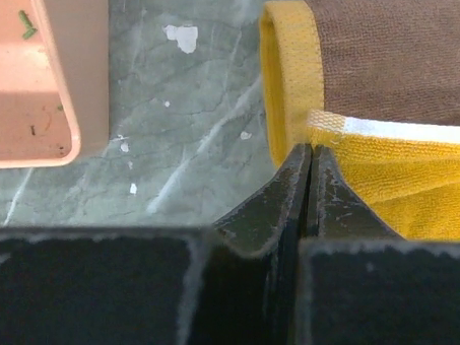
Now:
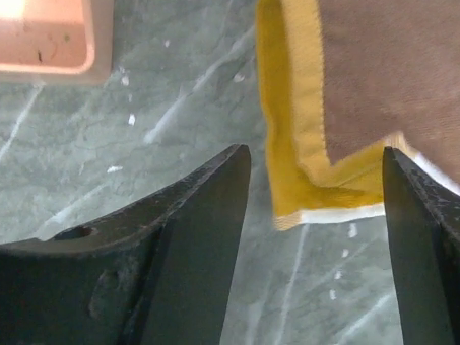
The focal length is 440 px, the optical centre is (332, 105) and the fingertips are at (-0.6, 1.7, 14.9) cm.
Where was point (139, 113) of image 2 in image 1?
[141, 181]
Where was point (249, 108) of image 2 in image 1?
[258, 166]
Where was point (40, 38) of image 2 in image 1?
[32, 110]
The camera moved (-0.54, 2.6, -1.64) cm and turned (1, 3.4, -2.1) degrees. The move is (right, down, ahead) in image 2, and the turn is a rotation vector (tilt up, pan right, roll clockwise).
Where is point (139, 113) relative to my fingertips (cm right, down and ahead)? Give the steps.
Same point in image 1: (141, 181)
Lens distortion: small
Corrected for the turn = (141, 181) rotated by (-1, -3.4, 2.1) degrees = (106, 183)
Shift in y = 183 - 113 = 70 px
Pixels from centre = 183 - 105 = 78 px
Depth = (focal length * move down - pixels from centre * move ahead) / shift = (440 * 2.6 - 78 * (-1.64)) / 70 = (1144 - (-127.92)) / 70 = 1271.92 / 70 = 18.2 cm
Right of the camera = (x - centre x) * depth / focal length = (139 - 332) * 18.2 / 440 = -8.0 cm
Down from the camera = (y - centre y) * depth / focal length = (113 - 105) * 18.2 / 440 = 0.3 cm
Offset = (right, down, depth) - fingertips = (-8.0, 0.3, 18.2) - (-0.6, 1.7, 14.9) = (-7.4, -1.4, 3.3) cm
Between the fingers? no
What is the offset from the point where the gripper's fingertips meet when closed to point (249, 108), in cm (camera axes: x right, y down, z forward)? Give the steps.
Same point in image 1: (258, 166)
Lens distortion: small
Corrected for the turn = (258, 166) rotated by (-1, -3.4, 2.1) degrees = (228, 171)
Shift in y = 171 - 108 = 63 px
Pixels from centre = 171 - 105 = 66 px
Depth = (focal length * move down - pixels from centre * move ahead) / shift = (440 * 2.6 - 66 * (-1.64)) / 63 = (1144 - (-108.24)) / 63 = 1252.24 / 63 = 19.9 cm
Right of the camera = (x - centre x) * depth / focal length = (249 - 332) * 19.9 / 440 = -3.8 cm
Down from the camera = (y - centre y) * depth / focal length = (108 - 105) * 19.9 / 440 = 0.1 cm
Offset = (right, down, depth) - fingertips = (-3.8, 0.1, 19.9) - (-0.6, 1.7, 14.9) = (-3.2, -1.6, 5.0) cm
Between the fingers? no
